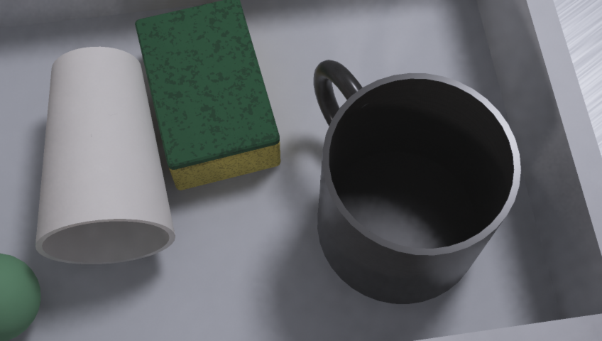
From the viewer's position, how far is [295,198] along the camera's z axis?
1.504 feet

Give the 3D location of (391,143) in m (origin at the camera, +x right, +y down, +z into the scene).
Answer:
(0.050, -0.015, 0.455)

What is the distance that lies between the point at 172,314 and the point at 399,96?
16.3 centimetres

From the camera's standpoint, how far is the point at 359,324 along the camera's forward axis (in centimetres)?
43.2

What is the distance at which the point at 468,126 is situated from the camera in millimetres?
408

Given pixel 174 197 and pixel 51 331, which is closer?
pixel 51 331

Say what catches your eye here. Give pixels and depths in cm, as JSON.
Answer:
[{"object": "sponge", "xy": [208, 94], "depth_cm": 44.2}, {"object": "mug", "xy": [409, 181], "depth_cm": 45.8}, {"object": "cup", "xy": [101, 163], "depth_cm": 39.6}]

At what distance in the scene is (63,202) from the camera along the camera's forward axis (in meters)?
0.389

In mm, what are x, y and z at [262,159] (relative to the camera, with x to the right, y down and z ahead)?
(-21, -6, 449)

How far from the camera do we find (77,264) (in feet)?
1.453

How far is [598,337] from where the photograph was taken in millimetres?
358

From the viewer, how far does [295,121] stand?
1.563 feet

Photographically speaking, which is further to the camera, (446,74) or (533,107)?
(446,74)

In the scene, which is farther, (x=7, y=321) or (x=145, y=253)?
(x=145, y=253)

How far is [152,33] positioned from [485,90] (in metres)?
0.195

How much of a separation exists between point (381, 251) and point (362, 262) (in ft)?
0.100

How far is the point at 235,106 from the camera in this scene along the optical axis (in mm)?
440

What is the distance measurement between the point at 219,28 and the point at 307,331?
171 millimetres
